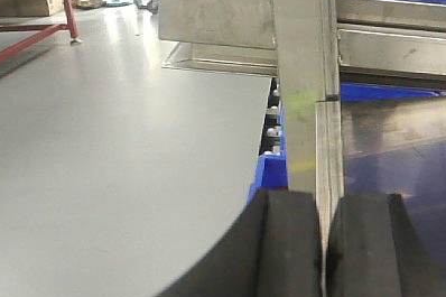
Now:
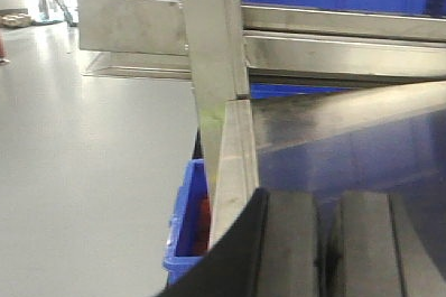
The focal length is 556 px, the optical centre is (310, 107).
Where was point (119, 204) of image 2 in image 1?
[183, 190]
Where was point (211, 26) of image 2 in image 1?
[302, 18]
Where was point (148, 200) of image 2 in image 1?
[212, 187]
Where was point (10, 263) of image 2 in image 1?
[78, 245]
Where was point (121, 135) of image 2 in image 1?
[186, 119]
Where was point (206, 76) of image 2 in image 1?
[294, 74]
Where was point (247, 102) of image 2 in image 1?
[336, 104]
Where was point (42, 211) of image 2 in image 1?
[109, 193]
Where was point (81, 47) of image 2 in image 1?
[161, 37]
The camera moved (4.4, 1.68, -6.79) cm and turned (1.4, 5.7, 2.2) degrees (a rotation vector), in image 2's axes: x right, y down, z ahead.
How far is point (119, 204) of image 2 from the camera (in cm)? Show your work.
In image 1: (183, 190)
Lens distortion: small
With the camera's turn undone = (183, 190) rotated by (-1.4, -5.7, -2.2) degrees = (126, 213)
Disparity in y = 213 - 204 = 9 px, too small to triangulate
Estimated depth ≈ 177.6 cm
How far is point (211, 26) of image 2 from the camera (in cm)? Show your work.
In image 1: (302, 18)
Lens distortion: small
With the camera's turn undone = (302, 18) rotated by (-1.4, -5.7, -2.2) degrees = (243, 33)
Disparity in x = 243 - 211 = 32 px
Pixels from centre = 243 - 310 = -67 px
Depth = (focal length × move right - pixels from centre × move ahead) / disparity = (556 × 4.4 - (-67) × (-6.79)) / 32 = (2446.4 - 454.93) / 32 = 1991.47 / 32 = 62.2 cm
